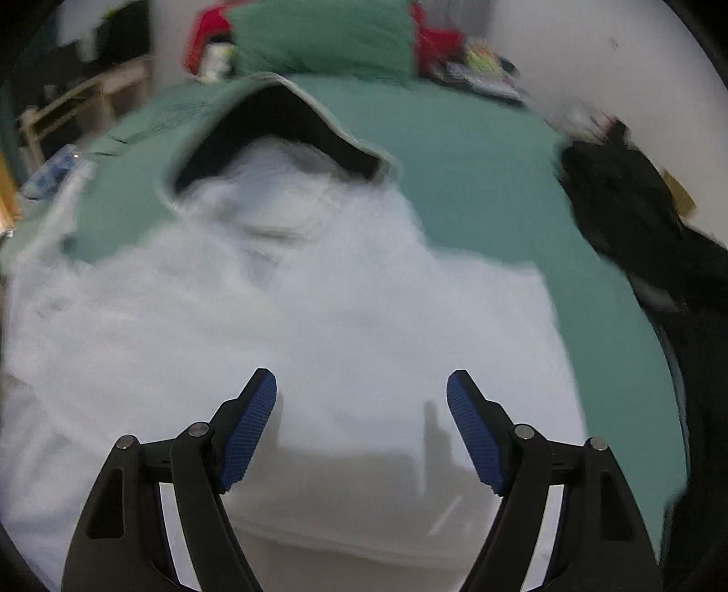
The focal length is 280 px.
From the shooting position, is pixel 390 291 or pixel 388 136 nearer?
pixel 390 291

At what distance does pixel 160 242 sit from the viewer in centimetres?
20.9

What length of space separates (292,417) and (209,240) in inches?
6.07

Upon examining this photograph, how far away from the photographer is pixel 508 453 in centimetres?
6.5

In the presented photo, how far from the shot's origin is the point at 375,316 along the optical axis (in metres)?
0.18

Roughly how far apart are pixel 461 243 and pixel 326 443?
0.693ft

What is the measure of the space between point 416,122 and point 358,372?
50.4 cm

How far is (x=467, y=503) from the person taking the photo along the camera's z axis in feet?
0.41

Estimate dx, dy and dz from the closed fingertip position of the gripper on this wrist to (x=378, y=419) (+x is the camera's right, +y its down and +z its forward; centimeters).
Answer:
(0.8, 2.9, 1.9)

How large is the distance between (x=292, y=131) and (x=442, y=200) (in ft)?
0.60

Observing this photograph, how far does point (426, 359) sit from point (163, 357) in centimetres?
17.4

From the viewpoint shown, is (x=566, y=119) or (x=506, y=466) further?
(x=566, y=119)

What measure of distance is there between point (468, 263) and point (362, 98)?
571 millimetres

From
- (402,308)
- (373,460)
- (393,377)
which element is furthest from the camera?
(402,308)

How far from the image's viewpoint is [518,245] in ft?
0.87

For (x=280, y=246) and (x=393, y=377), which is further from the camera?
(x=280, y=246)

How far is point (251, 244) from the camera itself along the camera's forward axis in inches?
7.99

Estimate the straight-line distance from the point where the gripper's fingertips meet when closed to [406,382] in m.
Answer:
0.04

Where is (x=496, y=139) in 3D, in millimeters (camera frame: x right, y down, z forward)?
(286, -347, 473)

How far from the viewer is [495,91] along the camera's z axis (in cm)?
70.4

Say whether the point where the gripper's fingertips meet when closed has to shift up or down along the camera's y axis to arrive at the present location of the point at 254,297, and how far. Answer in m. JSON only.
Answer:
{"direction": "up", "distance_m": 0.040}

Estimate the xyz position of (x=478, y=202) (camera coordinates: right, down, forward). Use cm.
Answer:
(14.1, -12.1, 30.3)

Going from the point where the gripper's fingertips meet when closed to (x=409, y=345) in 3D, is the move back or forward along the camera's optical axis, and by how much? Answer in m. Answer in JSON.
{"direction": "forward", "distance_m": 0.044}

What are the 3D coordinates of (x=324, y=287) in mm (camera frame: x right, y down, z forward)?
(-26, -11, 190)

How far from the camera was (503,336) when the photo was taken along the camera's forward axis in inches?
7.25

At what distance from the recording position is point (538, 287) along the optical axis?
219 mm

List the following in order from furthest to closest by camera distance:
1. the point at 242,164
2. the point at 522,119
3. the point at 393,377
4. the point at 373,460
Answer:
1. the point at 522,119
2. the point at 242,164
3. the point at 393,377
4. the point at 373,460
